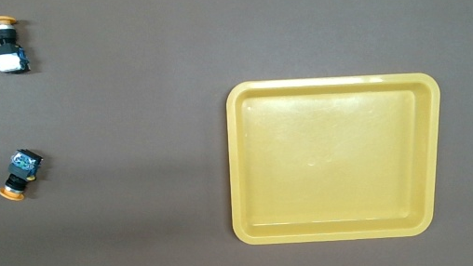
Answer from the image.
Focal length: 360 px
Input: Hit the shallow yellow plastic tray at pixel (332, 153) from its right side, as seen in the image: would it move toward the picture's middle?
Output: yes
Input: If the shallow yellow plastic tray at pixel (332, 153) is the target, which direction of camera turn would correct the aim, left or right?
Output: right
